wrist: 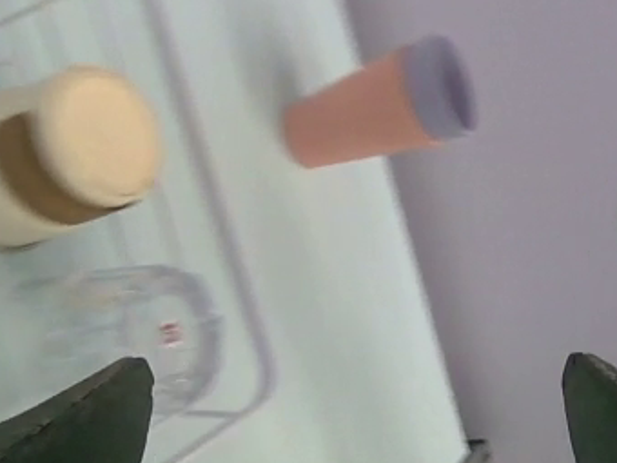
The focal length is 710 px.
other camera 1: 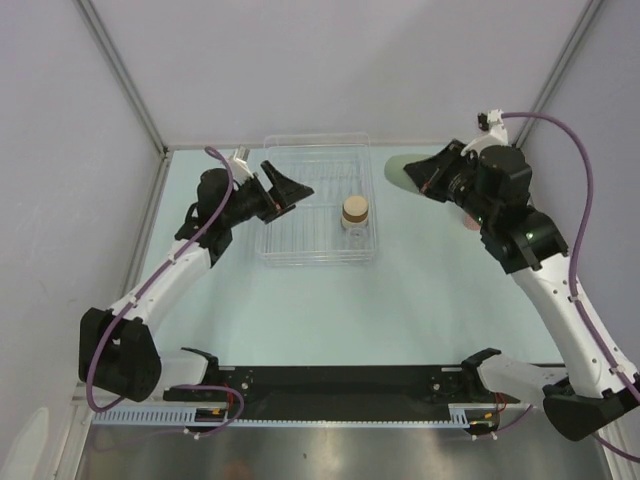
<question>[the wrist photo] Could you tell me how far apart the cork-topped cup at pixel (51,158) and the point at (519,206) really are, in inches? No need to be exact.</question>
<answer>24</answer>
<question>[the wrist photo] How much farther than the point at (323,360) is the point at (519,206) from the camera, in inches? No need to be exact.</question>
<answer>7</answer>
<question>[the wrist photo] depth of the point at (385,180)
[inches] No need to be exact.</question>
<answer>32</answer>
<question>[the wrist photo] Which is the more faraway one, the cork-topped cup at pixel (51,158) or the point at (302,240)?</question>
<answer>point at (302,240)</answer>
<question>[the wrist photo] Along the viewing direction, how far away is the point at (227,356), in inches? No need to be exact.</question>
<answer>20</answer>
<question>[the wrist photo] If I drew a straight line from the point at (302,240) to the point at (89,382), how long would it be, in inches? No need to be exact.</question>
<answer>20</answer>
